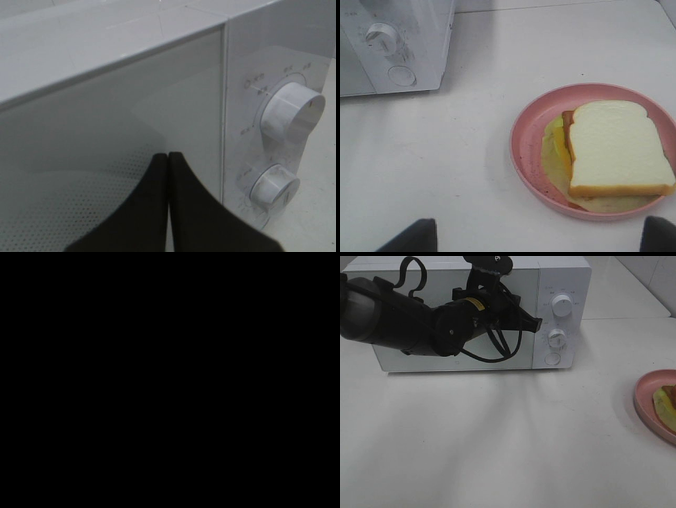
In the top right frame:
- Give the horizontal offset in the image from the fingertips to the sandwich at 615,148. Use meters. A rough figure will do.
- right 0.09 m
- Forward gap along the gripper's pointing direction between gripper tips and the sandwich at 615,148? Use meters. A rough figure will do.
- 0.26 m
